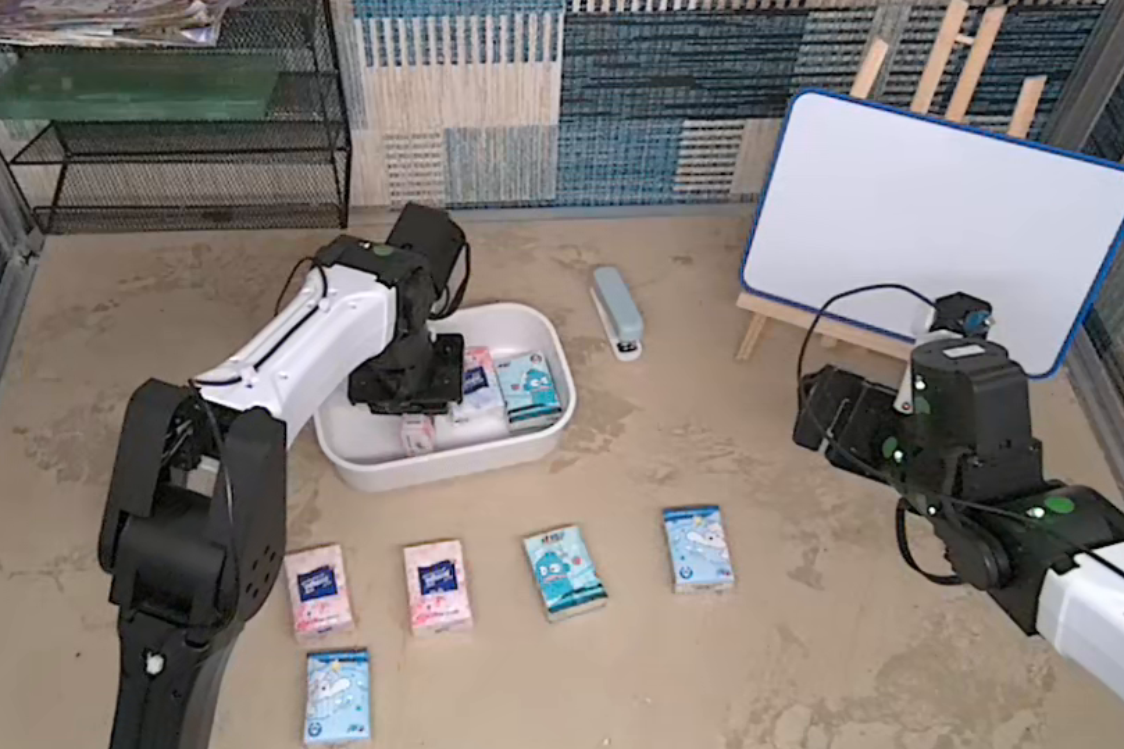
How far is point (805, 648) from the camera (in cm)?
90.3
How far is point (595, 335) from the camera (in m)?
1.118
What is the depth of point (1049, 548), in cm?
57.7
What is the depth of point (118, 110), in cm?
96.4
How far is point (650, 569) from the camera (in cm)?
94.2
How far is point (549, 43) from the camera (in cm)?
110.2
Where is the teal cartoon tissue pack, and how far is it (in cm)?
(566, 578), 91.6 cm
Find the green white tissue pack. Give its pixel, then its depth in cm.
(525, 384), 104.3 cm
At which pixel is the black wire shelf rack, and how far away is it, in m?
(288, 171), 1.214 m
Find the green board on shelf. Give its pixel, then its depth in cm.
(39, 84), 100.5 cm
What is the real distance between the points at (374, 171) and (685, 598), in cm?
59.0
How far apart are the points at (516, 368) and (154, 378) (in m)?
0.495
